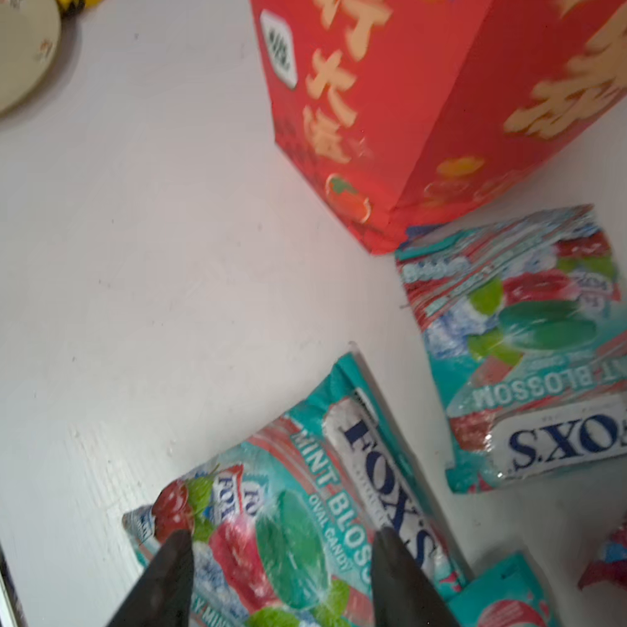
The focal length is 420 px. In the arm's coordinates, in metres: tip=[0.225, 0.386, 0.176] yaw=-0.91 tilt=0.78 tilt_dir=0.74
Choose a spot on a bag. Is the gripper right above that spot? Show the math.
Bag: pixel (462, 73)
Going straight down, the gripper lands at: (296, 497)
Error right in the picture: about 0.059 m
Error up in the picture: about 0.130 m
Picture right, in the arm's axes = (cos(yaw), sin(yaw)) = (cos(-0.91), sin(-0.91)) = (0.614, -0.790)
Picture up, in the arm's axes = (-sin(yaw), cos(yaw)) = (0.790, 0.614)
Move = error right * picture right + error up * picture up = 0.059 * (0.614, -0.790) + 0.130 * (0.790, 0.614) = (0.139, 0.033) m
Goal = tip + move = (0.225, 0.386) + (0.139, 0.033) = (0.364, 0.419) m
Distance to move = sqrt(0.139^2 + 0.033^2) = 0.143 m
Lined up (within 0.02 m)? 0.143 >= 0.02, so no
